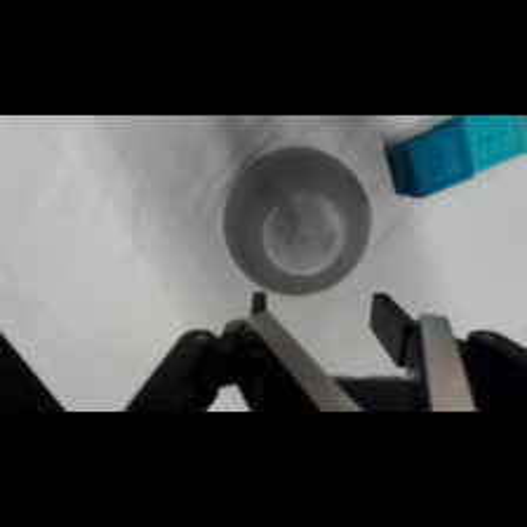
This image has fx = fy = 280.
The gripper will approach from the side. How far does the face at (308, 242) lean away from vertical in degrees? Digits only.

88

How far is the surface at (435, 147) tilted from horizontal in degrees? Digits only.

2

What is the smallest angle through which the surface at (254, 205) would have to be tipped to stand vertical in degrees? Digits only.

54

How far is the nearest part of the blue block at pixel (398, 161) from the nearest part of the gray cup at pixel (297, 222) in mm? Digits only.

40

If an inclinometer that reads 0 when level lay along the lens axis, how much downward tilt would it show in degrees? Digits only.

73

